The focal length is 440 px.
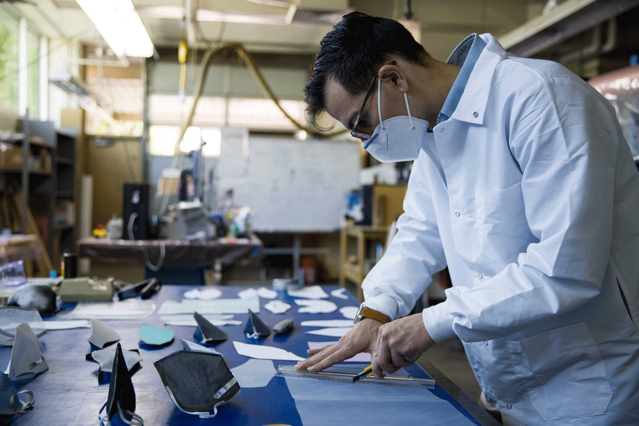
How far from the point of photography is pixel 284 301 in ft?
5.02

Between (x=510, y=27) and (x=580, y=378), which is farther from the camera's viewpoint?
(x=510, y=27)

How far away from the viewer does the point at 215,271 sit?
4797 millimetres

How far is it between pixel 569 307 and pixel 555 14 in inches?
137

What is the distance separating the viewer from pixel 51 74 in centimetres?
395

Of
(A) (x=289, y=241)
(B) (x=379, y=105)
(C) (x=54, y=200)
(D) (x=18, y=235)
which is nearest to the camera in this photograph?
(B) (x=379, y=105)

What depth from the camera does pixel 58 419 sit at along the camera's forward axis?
665 millimetres

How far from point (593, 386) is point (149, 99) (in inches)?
276

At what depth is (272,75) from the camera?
7051 mm

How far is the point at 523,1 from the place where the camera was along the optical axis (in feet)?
18.6

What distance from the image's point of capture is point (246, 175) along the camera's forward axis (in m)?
6.03

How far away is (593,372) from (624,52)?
5.23m

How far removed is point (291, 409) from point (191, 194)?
3.31 meters

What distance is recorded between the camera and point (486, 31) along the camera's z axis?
604 centimetres

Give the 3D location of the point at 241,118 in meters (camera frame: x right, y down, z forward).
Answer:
(-1.25, -1.51, 7.10)

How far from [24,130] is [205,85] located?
288 cm

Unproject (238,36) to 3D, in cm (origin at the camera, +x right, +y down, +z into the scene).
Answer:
(-119, -258, 650)

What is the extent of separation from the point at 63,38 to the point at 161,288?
6.02m

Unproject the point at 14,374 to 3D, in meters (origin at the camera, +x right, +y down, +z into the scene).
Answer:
(-0.55, 0.29, 0.80)

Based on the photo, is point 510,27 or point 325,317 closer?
point 325,317

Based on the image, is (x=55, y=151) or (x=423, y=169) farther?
(x=55, y=151)

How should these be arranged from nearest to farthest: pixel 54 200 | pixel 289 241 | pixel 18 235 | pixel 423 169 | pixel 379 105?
pixel 379 105 < pixel 423 169 < pixel 18 235 < pixel 54 200 < pixel 289 241

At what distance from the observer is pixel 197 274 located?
3389mm
